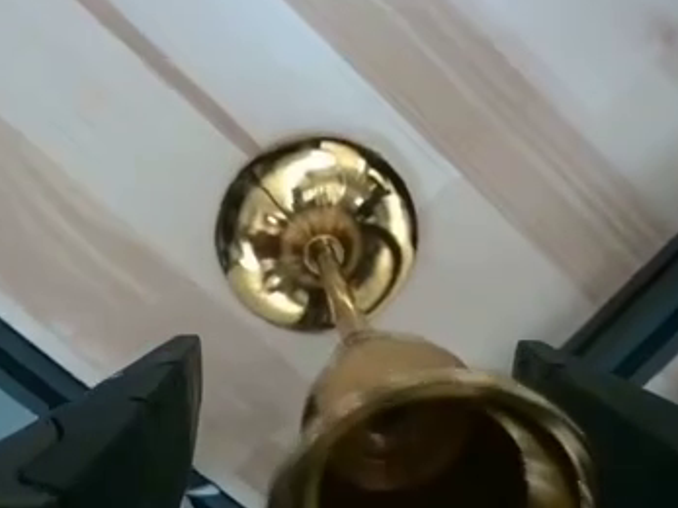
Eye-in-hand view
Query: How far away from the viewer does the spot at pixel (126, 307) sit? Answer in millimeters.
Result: About 220 millimeters.
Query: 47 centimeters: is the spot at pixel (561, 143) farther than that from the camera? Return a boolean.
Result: false
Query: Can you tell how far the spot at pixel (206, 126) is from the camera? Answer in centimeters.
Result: Around 20.7 centimeters.
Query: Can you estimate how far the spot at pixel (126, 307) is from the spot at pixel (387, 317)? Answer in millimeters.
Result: Roughly 93 millimeters in a straight line.
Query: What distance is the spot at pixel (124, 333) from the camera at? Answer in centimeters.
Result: That's 22.2 centimeters.
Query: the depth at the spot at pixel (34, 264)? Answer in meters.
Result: 0.213 meters or so.
